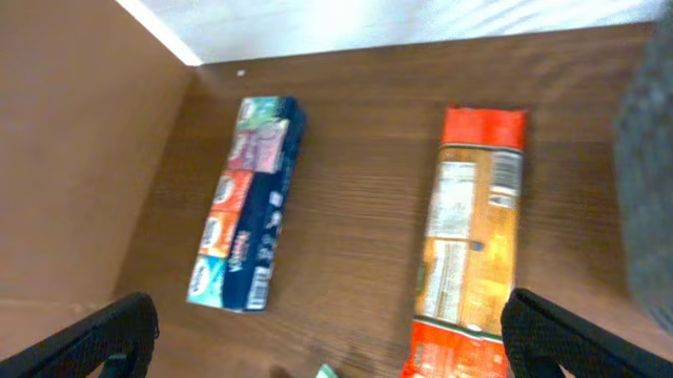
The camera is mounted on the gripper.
Measure how far the multicoloured box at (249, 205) is from the gripper's fingertips. Give it in mm.
312 millimetres.
Measure how far the orange packet is from the gripper's fingertips. Give it in mm.
260 millimetres.
